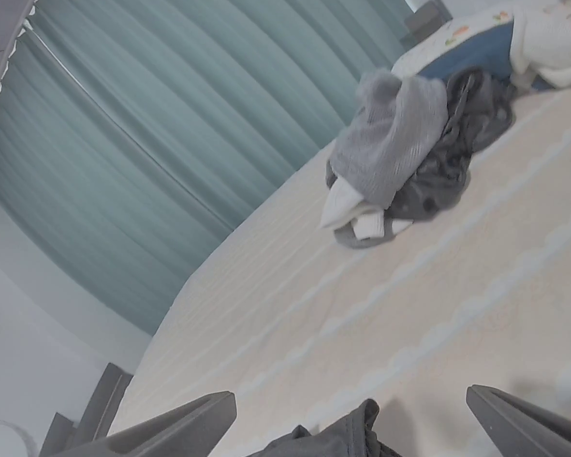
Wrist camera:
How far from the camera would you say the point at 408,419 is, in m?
About 0.111 meters.
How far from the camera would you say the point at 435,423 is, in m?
About 0.097 meters.
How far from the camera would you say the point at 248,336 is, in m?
About 0.360 meters.
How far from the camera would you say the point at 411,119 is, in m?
About 0.221 meters.
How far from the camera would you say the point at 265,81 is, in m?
About 1.351 meters.
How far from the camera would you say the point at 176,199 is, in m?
About 1.718 meters.
